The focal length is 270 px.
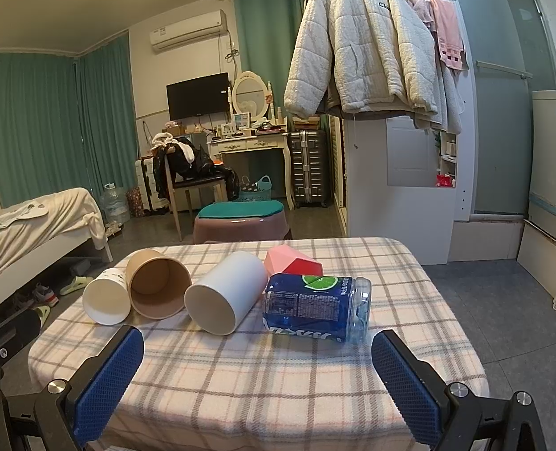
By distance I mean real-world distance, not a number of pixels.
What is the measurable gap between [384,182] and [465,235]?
0.612 metres

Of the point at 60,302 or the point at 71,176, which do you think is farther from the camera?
the point at 71,176

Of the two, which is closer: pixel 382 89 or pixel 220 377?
pixel 220 377

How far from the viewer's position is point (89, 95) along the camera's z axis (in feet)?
9.410

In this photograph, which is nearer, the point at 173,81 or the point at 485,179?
the point at 485,179

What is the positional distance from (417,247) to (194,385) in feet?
4.617

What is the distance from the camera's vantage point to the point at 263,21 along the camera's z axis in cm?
232.8

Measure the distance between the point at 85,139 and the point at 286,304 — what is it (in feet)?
13.421

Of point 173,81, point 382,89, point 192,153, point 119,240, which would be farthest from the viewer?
point 173,81

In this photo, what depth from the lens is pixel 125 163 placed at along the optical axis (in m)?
3.127

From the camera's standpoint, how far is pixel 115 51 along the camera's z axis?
2634mm

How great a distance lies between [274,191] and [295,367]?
2517 mm

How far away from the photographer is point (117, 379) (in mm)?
72

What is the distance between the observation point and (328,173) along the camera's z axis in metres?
2.463

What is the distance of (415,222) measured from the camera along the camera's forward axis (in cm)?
130.7

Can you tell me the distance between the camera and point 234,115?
2.655 metres

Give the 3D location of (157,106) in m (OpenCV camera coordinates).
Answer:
(-1.387, -1.445, 2.818)

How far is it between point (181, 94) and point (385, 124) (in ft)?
7.842

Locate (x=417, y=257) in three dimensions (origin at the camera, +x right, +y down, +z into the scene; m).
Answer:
(0.778, 0.163, 1.376)

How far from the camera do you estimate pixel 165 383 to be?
22.8cm

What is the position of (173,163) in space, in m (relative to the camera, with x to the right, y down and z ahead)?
(-0.753, -0.461, 1.867)

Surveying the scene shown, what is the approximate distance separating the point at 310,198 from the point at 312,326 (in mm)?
2289

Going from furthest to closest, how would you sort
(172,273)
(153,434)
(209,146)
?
(209,146) > (172,273) > (153,434)
